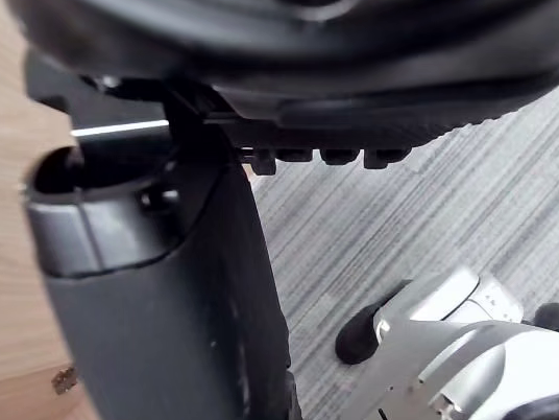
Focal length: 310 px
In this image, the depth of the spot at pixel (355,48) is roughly 1.7 inches.
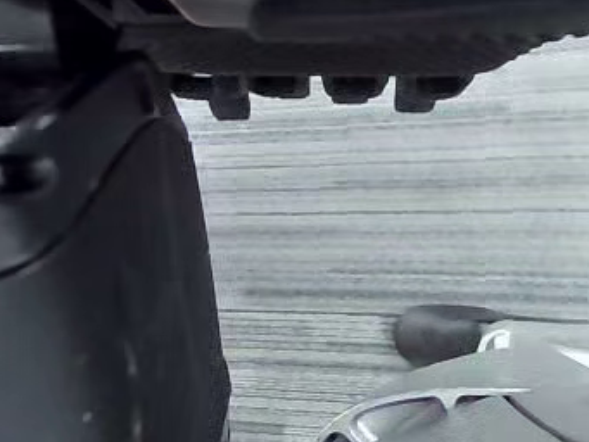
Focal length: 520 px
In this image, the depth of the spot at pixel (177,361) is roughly 2.4 inches.
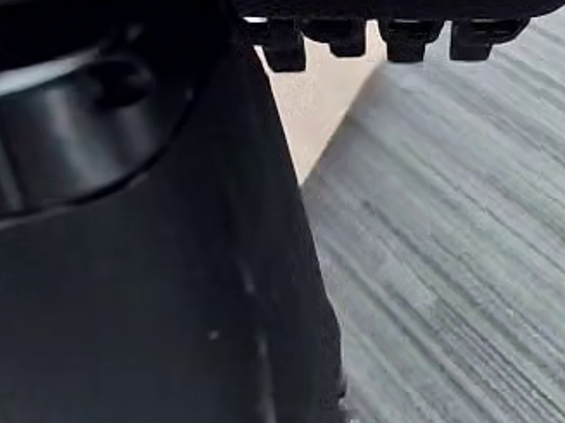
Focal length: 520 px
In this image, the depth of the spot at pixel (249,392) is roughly 2.5 inches.
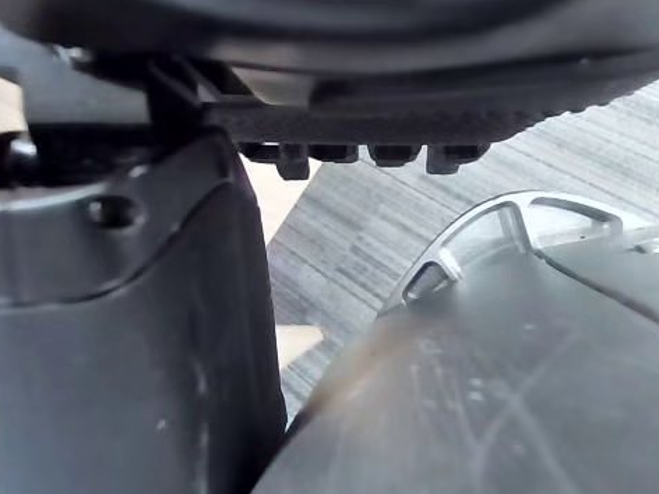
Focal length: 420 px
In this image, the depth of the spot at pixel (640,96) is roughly 21.6 inches.
